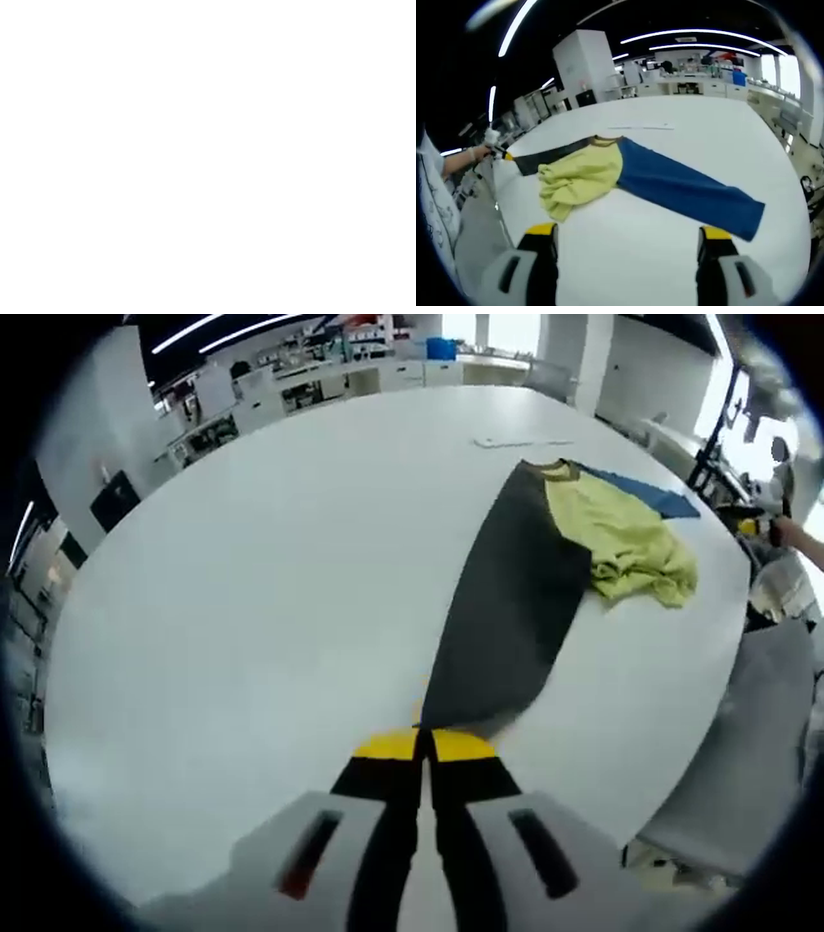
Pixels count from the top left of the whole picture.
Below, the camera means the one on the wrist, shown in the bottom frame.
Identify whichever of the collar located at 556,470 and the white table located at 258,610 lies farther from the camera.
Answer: I think the collar.
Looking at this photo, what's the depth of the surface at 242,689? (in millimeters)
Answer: I'd estimate 210 millimeters.
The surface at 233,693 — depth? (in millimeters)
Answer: I'd estimate 208 millimeters.
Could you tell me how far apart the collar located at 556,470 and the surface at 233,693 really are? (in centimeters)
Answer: They're about 56.3 centimeters apart.
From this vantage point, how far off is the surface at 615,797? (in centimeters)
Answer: Estimated at 15.1 centimeters.
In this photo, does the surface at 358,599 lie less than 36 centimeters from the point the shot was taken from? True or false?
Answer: True.
